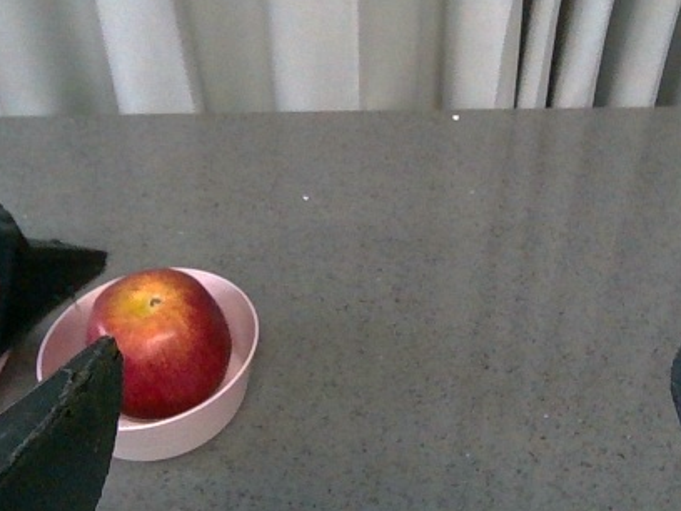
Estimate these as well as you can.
how far sideways is the apple from the tool tip
Options: left by 0.101 metres | right by 0.101 metres
Answer: left by 0.101 metres
From the wrist cam's point of view, where is the bowl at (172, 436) relative to the gripper's aim, horizontally and vertically?
Options: right by 0.096 metres, down by 0.204 metres | left by 0.096 metres, up by 0.204 metres | left by 0.096 metres, down by 0.204 metres | right by 0.096 metres, up by 0.204 metres
Answer: left by 0.096 metres, down by 0.204 metres
Moving forward 0.4 metres along where it's aimed, does the hand stay short of the bowl?
Options: Yes | No
Answer: No
